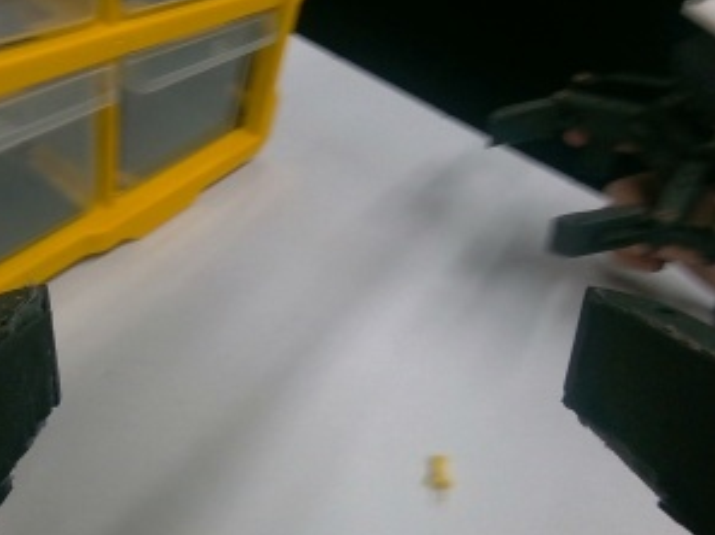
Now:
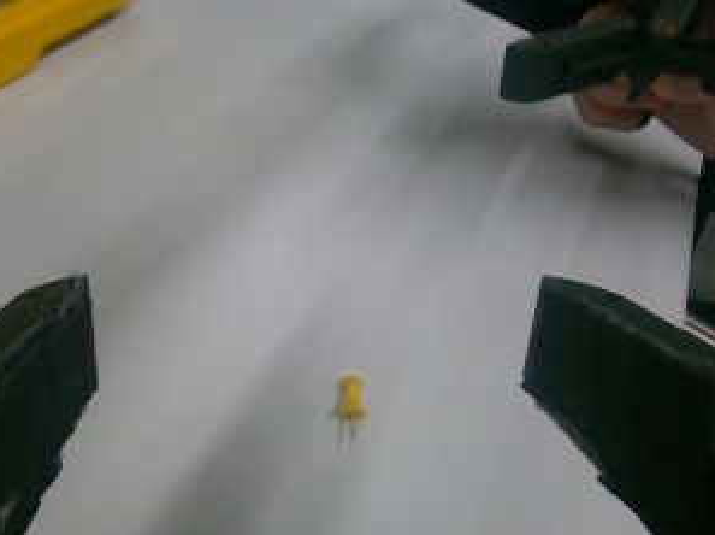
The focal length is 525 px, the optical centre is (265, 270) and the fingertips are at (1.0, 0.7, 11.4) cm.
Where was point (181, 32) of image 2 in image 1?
[295, 176]
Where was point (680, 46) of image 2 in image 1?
[678, 229]
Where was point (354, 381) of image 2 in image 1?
[442, 458]
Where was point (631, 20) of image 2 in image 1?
[641, 207]
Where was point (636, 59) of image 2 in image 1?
[648, 234]
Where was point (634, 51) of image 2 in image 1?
[645, 229]
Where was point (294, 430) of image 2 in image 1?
[396, 494]
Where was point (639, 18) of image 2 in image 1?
[649, 200]
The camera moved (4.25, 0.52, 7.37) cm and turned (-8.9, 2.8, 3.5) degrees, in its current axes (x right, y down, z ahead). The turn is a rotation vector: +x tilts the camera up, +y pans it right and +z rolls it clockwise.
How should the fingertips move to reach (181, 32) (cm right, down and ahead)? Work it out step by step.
Same point in image 1: (295, 176)
Lens distortion: small
Without the rotation = (295, 176) rotated by (8.9, -2.8, -3.5) degrees = (261, 88)
Parallax in x = 261 - 181 = 80 px
Pixels from centre = 261 - 265 = -4 px
Depth = (focal length * move right - pixels from centre * move ahead) / parallax = (525 * 4.25 - (-4) * 7.37) / 80 = (2231.25 - (-29.48)) / 80 = 2260.73 / 80 = 28.3 cm
Right of the camera = (x - centre x) * depth / focal length = (181 - 265) * 28.3 / 525 = -4.5 cm
Down from the camera = (y - centre y) * depth / focal length = (32 - 270) * 28.3 / 525 = -12.8 cm
From the fingertips = (right, down, depth) - fingertips = (-4.5, -12.8, 28.3) - (1.0, 0.7, 11.4) = (-5.5, -13.5, 16.9) cm
Between the fingers? no
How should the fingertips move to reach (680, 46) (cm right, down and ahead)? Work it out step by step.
Same point in image 1: (678, 229)
Lens distortion: small
Without the rotation = (678, 229) rotated by (8.9, -2.8, -3.5) degrees = (643, 124)
Parallax in y = 124 - 46 = 78 px
Pixels from centre = 124 - 270 = -146 px
Depth = (focal length * move down - pixels from centre * move ahead) / parallax = (525 * 0.52 - (-146) * 7.37) / 78 = (273 - (-1076.02)) / 78 = 1349.02 / 78 = 17.3 cm
Right of the camera = (x - centre x) * depth / focal length = (680 - 265) * 17.3 / 525 = 13.7 cm
Down from the camera = (y - centre y) * depth / focal length = (46 - 270) * 17.3 / 525 = -7.4 cm
From the fingertips = (right, down, depth) - fingertips = (13.7, -7.4, 17.3) - (1.0, 0.7, 11.4) = (12.7, -8.1, 5.9) cm
Between the fingers? no
